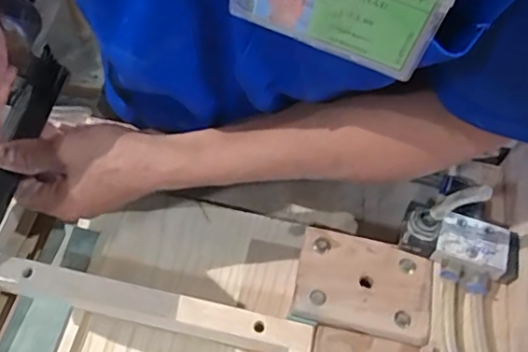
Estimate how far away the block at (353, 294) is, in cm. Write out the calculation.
Endpoints: (297, 271), (430, 302)
True size ≈ 10.6 cm
Size in the image = √((430 - 297)² + (302 - 271)²) = 137 px
Focal length ≈ 550 px
Distance from the camera = focal length · true size / size in the image = 550 · 10.6 / 137 = 42.6 cm
